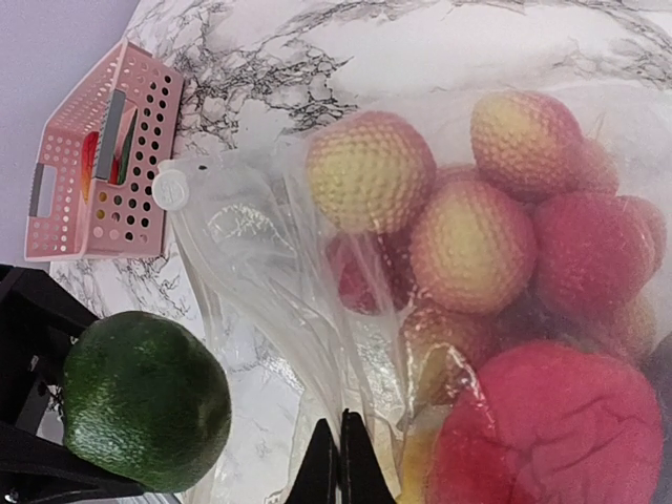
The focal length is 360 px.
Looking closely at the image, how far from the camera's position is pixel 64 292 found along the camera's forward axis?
12.8cm

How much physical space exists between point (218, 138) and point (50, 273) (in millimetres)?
518

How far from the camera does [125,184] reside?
275 millimetres

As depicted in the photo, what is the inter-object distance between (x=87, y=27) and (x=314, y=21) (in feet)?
1.816

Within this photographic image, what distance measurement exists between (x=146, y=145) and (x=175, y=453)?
0.925 ft

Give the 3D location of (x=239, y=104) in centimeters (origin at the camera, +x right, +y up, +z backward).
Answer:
(-7.3, 12.1, -28.0)

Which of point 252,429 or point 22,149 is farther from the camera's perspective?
point 22,149

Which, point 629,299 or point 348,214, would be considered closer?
point 629,299

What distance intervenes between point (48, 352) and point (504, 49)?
0.937 ft

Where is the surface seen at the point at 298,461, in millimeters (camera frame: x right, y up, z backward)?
(-19, -144, -216)

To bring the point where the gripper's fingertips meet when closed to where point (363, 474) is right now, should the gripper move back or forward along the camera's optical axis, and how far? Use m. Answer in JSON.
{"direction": "back", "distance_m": 0.029}

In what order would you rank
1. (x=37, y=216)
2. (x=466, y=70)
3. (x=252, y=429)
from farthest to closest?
(x=37, y=216)
(x=252, y=429)
(x=466, y=70)

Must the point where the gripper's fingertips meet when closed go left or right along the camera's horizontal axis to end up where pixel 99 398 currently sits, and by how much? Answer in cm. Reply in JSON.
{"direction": "left", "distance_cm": 6.9}

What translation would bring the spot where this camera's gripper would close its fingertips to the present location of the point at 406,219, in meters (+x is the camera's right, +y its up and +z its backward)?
(0.037, 0.066, -0.078)

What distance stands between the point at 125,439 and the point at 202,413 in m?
0.026

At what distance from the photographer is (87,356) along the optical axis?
91 millimetres

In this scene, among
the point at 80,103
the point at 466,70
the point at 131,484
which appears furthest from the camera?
the point at 80,103

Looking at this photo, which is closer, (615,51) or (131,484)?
(131,484)

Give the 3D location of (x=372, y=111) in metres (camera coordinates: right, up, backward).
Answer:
(0.027, 0.084, -0.211)

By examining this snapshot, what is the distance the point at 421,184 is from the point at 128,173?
246 mm

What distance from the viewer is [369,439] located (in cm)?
7.8

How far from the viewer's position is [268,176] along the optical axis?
240mm

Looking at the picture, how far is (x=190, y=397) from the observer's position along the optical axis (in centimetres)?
9.9

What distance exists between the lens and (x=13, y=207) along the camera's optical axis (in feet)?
1.629

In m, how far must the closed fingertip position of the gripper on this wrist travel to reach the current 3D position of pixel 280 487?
0.179

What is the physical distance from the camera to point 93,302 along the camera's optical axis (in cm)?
40.7

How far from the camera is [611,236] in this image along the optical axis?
0.119 meters
